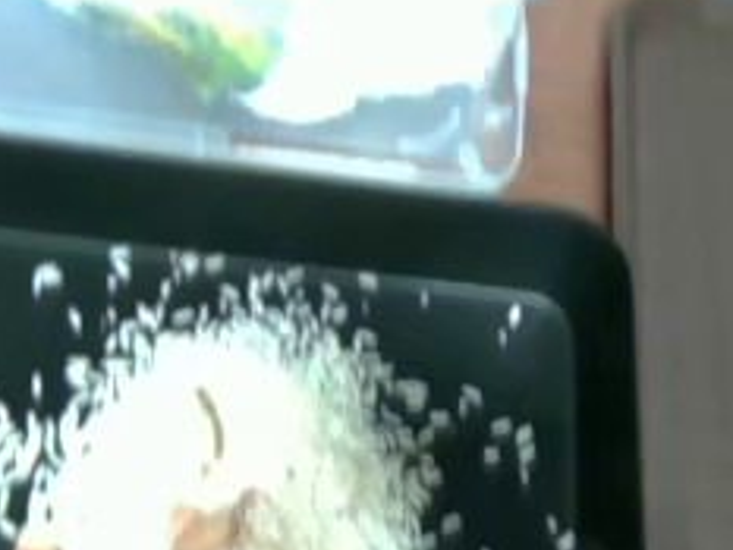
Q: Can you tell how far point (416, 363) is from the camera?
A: 13.8 inches
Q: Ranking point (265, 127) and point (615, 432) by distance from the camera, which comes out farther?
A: point (265, 127)
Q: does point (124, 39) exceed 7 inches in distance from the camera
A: yes
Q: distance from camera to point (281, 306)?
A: 14.2 inches
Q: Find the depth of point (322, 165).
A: 15.6 inches
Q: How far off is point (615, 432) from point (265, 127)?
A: 6.8 inches
